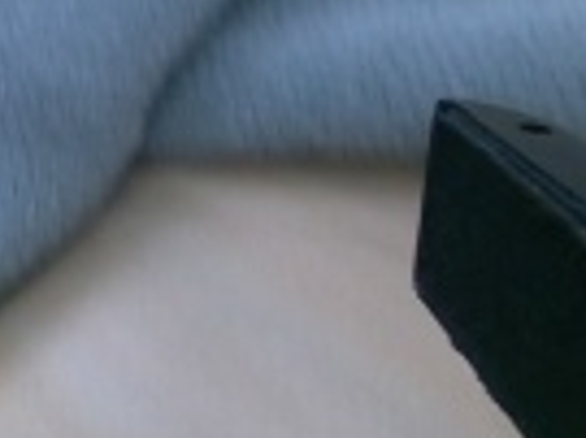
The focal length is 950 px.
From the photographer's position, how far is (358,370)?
0.182 m

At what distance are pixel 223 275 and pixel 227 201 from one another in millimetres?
17

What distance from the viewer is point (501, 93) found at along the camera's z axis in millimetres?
215

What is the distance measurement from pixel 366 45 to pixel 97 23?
0.061 m

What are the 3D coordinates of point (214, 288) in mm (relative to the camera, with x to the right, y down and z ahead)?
(-16, 13, 189)

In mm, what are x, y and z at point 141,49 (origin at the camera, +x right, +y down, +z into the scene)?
(-34, -38, 211)

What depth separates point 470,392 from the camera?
181 mm

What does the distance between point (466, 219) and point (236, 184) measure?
109 mm

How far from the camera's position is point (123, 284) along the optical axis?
189mm

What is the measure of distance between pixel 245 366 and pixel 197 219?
3.3cm

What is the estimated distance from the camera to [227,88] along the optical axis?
0.217 meters

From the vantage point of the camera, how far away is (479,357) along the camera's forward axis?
0.099m

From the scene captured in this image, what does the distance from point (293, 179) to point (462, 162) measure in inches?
4.28

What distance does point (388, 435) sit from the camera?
176 millimetres

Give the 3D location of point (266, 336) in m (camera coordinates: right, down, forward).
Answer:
(-0.006, 0.022, 0.184)

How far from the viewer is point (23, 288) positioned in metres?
0.189

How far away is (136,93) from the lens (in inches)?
8.33

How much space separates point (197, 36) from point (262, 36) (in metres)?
0.015
